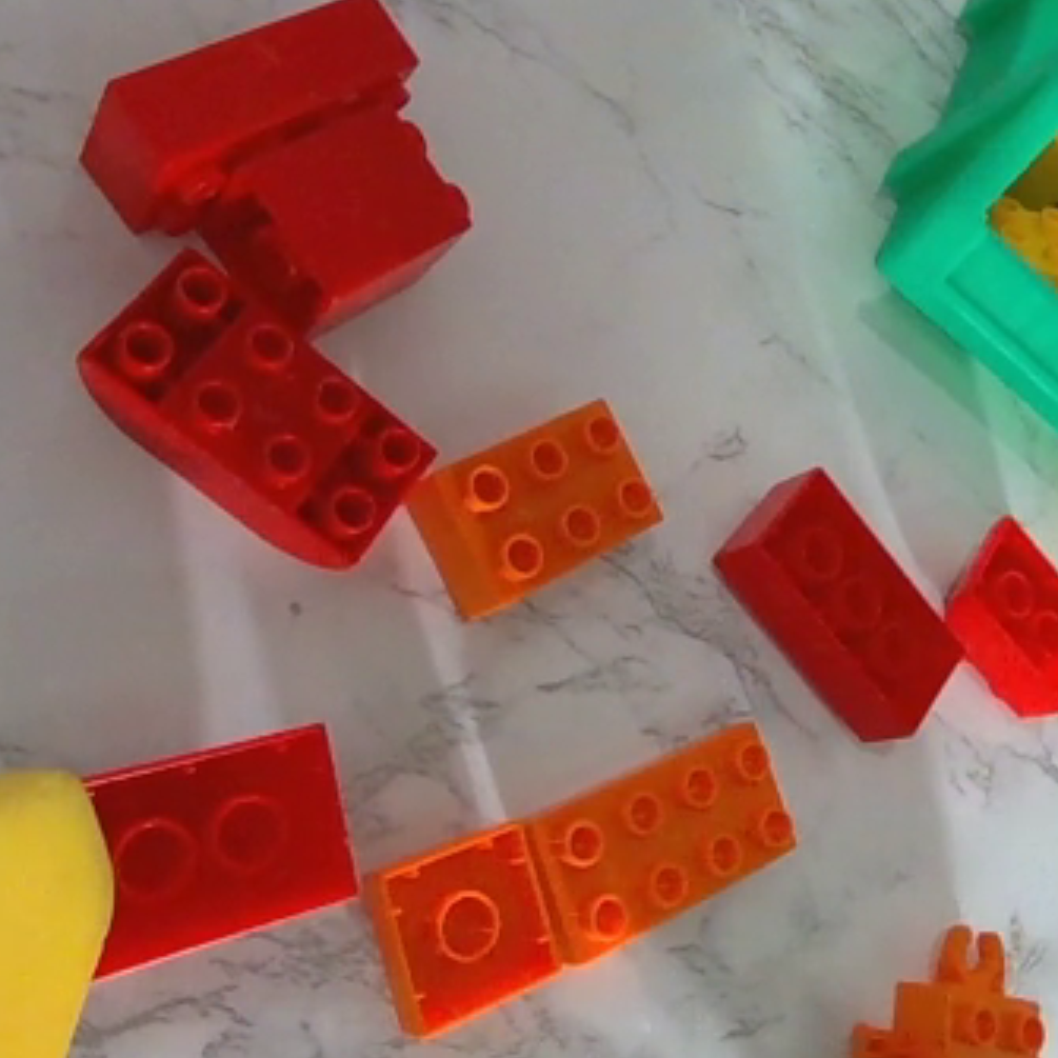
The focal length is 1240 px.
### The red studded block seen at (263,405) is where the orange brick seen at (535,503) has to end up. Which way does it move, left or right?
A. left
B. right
A. left

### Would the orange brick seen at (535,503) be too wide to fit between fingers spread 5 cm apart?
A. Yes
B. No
B. No

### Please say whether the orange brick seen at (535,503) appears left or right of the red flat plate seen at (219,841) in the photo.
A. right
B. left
A. right

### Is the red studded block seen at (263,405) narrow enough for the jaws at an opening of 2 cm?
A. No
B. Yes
A. No

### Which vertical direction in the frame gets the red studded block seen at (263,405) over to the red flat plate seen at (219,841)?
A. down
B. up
A. down

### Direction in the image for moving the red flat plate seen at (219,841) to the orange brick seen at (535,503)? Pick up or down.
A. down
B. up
B. up

